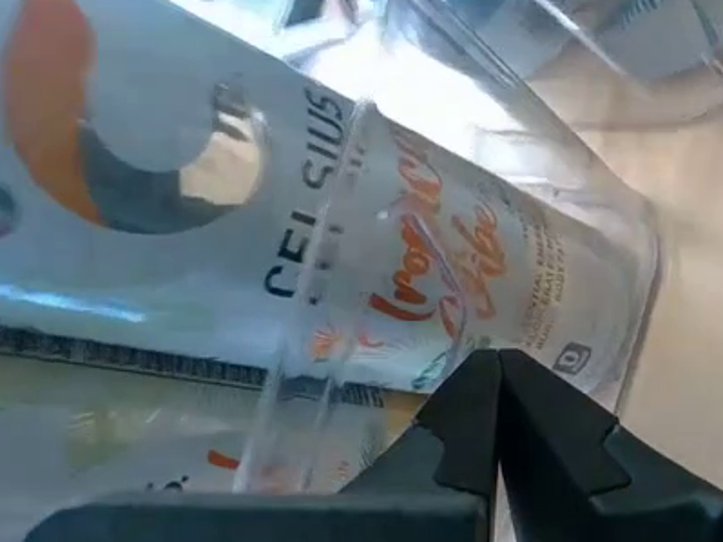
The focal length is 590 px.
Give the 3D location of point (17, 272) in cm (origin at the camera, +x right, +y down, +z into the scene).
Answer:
(-4.3, 0.0, 8.0)

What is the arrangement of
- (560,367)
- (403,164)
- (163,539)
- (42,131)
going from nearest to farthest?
(163,539), (42,131), (403,164), (560,367)

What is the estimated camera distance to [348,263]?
99 millimetres

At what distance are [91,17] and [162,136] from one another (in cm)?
1.6

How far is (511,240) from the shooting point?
11.9 centimetres

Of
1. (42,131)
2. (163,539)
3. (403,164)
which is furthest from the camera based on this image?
(403,164)

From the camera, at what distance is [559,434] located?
2.71 inches

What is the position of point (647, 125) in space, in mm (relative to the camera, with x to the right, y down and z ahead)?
(83, -42, 160)

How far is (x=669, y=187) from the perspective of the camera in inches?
5.92

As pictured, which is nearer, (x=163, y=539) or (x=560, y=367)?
(x=163, y=539)

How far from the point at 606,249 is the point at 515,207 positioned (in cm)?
3.4

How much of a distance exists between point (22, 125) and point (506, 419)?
0.07 metres

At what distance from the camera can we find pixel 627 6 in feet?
0.44

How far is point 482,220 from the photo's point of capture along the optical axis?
11.5 cm

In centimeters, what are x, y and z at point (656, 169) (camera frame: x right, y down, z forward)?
(8.3, -2.9, 15.5)

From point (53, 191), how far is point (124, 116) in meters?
0.01

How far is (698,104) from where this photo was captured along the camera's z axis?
149 millimetres

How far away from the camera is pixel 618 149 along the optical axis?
0.548ft

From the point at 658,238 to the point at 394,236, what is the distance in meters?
0.09

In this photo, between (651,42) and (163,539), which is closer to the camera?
(163,539)

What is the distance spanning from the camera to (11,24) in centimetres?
7.6

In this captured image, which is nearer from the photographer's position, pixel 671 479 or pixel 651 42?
pixel 671 479
